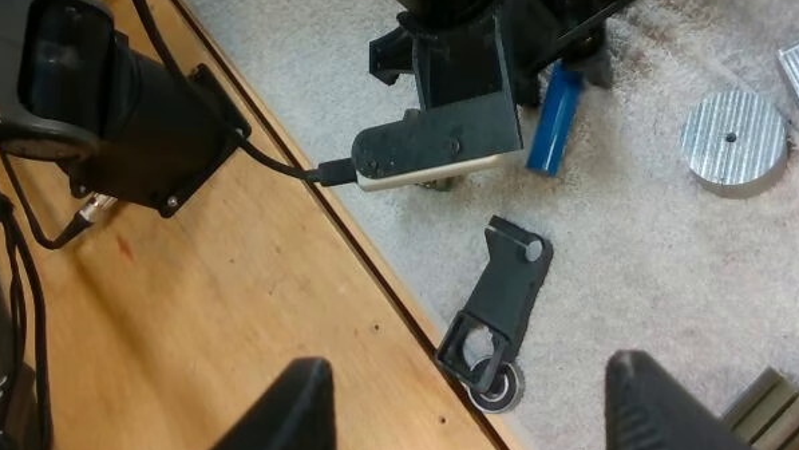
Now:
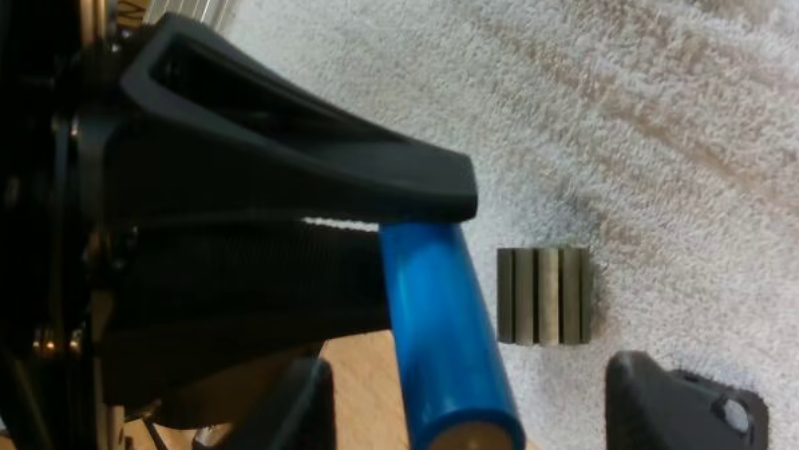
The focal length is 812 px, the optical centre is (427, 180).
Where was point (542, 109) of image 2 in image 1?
hidden
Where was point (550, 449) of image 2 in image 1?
[396, 261]
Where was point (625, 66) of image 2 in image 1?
hidden
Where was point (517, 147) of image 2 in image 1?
hidden
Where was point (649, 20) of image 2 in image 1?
out of view
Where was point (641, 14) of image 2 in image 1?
out of view
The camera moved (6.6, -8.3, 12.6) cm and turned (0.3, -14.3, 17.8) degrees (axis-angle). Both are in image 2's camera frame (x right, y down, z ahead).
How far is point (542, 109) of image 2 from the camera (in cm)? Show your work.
Same point in image 1: hidden, so can't triangulate
Depth ≈ 38.2 cm
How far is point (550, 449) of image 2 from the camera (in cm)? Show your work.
Same point in image 1: (396, 261)
Lens distortion: small
Corrected for the turn = (396, 261) rotated by (-0.3, 14.3, -17.8) degrees = (626, 241)
Shift in y = 241 - 449 = -208 px
Pixels from centre = 241 - 180 = 61 px
Depth = (focal length × move down - pixels from centre × move ahead) / shift = (812 × (-8.3) - 61 × 12.6) / (-208) = (-6739.6 - 768.6) / (-208) = -7508.2 / (-208) = 36.1 cm
